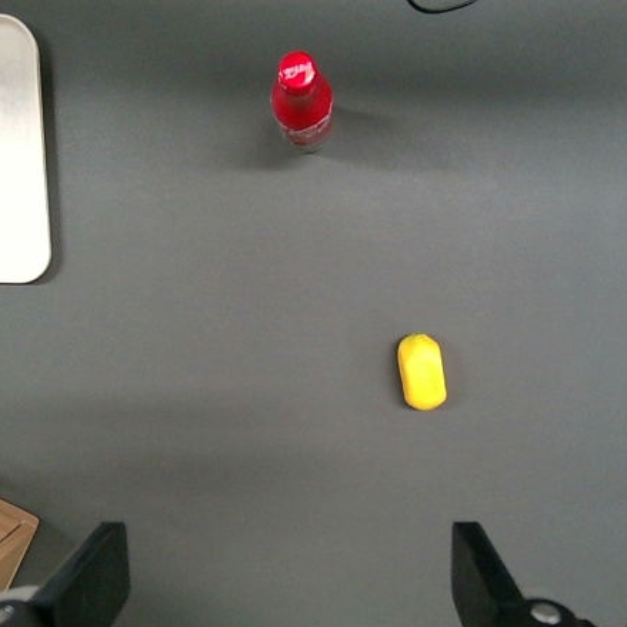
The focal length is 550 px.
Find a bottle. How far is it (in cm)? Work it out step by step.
Pixel: (300, 96)
Opposite edges: (270, 101), (332, 101)
Apparent size = 332 − 270 = 62 px
Real size ≈ 4.9 cm
Distance = focal length × real size / apparent size = 550 × 4.9 / 62 = 43.5 cm
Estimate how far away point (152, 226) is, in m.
0.58
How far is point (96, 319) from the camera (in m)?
0.60
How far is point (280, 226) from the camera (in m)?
0.58
